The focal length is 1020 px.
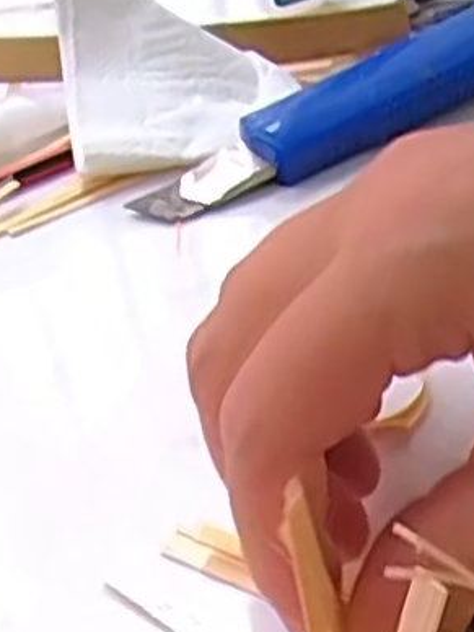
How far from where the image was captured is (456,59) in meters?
0.330

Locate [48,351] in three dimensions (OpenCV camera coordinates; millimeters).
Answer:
(-51, 9, 285)

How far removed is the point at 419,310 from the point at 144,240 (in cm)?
16.6

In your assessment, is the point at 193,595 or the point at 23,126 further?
the point at 23,126

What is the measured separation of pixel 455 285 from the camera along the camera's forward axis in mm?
153

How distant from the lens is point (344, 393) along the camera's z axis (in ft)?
0.524

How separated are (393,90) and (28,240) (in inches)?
4.92

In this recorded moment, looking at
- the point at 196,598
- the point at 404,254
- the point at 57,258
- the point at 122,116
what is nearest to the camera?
the point at 404,254

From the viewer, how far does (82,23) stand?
347 mm

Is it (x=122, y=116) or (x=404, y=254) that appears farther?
(x=122, y=116)

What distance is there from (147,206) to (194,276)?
1.40 inches

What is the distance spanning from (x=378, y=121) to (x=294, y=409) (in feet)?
0.604

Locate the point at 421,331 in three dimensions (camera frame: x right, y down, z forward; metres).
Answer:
(0.028, 0.002, 0.156)

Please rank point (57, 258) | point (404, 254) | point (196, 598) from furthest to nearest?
point (57, 258)
point (196, 598)
point (404, 254)

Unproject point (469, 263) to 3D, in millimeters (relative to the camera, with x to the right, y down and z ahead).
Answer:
(35, -8, 151)

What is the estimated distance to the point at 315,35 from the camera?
37.0cm

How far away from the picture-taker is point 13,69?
0.380 metres

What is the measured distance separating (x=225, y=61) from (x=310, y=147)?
0.194 feet

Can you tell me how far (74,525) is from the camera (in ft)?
0.761

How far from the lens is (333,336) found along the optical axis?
158 millimetres

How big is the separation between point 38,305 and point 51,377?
1.13 inches

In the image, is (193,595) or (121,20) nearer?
(193,595)

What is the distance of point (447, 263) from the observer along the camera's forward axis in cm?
15.2
